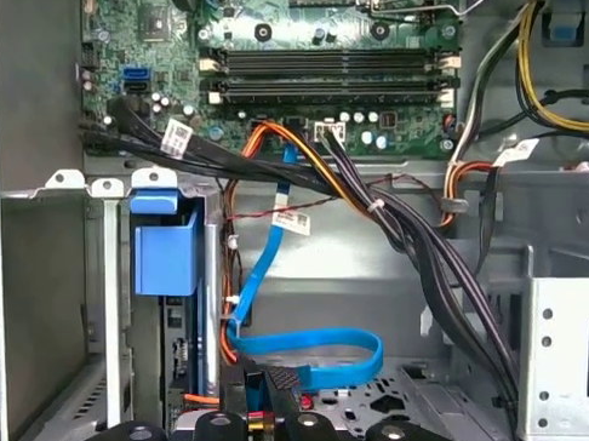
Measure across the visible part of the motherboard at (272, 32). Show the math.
Actual span ≈ 24.4 cm
Edge pixels: (83, 32), (458, 32)
Span in pixels = 458 − 83 = 375 px
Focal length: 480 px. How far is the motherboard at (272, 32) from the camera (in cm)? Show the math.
Distance from the camera = focal length × actual span ÷ span in pixels = 480 × 24.4 ÷ 375 = 31.2 cm
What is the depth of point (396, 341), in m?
0.337
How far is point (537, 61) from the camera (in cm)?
31.3
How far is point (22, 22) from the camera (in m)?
0.230
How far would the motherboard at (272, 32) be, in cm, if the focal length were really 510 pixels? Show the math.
Distance from the camera = focal length × actual span ÷ span in pixels = 510 × 24.4 ÷ 375 = 33.2 cm
